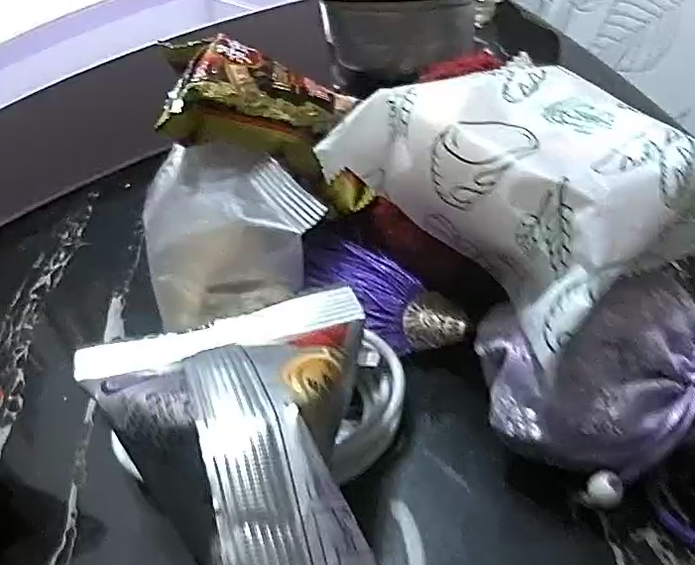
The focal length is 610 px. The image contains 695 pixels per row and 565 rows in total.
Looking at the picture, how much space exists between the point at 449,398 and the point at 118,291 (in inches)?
5.01

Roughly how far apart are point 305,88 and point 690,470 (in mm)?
156

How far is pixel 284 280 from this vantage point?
16.9 cm

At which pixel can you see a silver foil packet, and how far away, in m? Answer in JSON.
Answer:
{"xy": [282, 491], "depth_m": 0.093}

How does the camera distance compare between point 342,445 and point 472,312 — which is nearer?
point 342,445

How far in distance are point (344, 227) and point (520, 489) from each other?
3.92 inches

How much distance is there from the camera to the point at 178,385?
0.112 metres

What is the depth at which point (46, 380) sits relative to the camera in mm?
182

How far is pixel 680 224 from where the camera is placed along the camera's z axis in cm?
12.1

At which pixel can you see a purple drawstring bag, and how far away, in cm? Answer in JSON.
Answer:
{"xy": [629, 382], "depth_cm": 11.5}

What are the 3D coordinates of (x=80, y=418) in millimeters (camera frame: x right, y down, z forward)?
(-80, 38, 167)

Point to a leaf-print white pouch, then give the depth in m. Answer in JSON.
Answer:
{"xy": [539, 183], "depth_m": 0.118}

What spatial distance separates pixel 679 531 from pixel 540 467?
1.50 inches

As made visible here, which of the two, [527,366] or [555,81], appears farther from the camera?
[555,81]

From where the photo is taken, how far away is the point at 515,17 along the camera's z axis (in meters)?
0.438

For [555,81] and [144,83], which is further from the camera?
[144,83]

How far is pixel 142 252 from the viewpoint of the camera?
23.1cm

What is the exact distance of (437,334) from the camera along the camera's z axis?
16.3cm

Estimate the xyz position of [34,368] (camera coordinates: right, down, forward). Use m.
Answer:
(-0.107, 0.025, 0.187)

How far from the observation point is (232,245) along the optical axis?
16.7 centimetres
